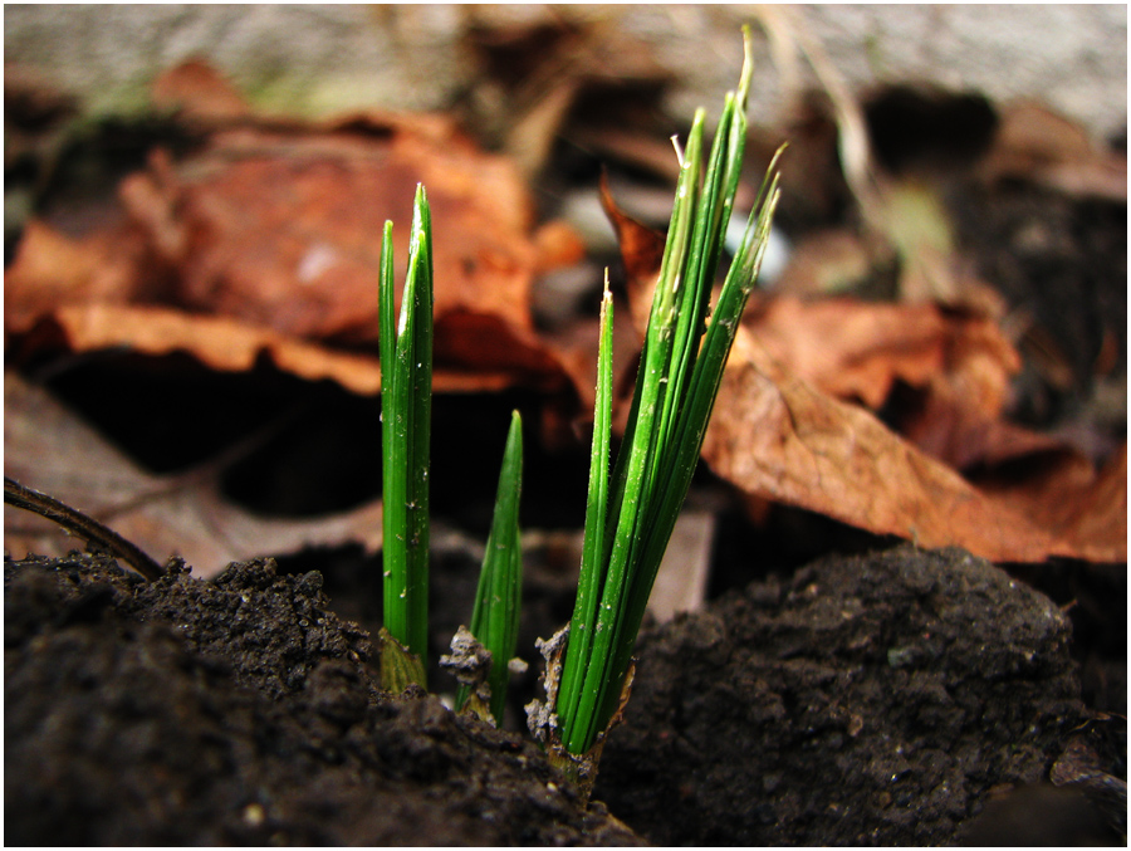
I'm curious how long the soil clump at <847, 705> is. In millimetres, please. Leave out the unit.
50
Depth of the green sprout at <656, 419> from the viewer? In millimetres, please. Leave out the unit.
88
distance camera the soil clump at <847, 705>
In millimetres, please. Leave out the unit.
106
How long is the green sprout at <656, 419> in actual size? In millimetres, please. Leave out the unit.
65
